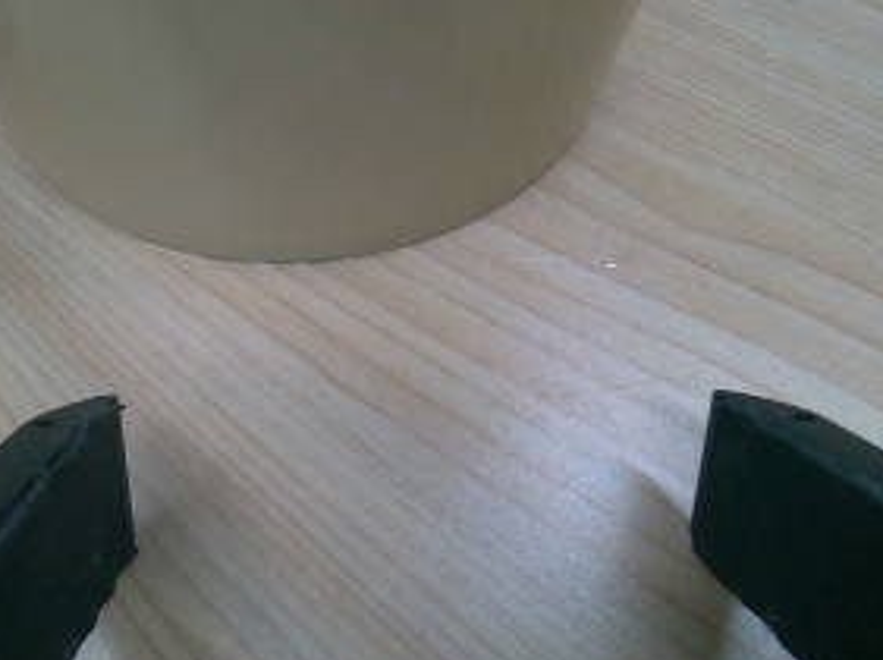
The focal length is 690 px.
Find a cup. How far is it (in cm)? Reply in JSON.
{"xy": [262, 130], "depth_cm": 9.7}
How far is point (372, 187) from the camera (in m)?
0.109
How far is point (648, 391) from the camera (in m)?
0.111
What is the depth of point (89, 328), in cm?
11.7
